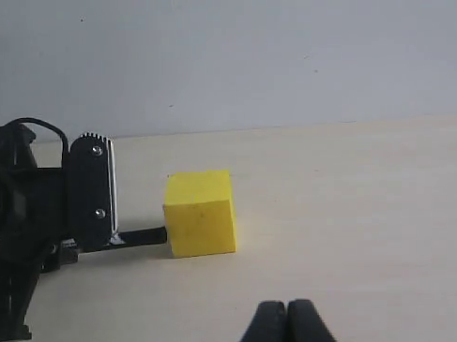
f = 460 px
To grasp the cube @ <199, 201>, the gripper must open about 0.059 m.
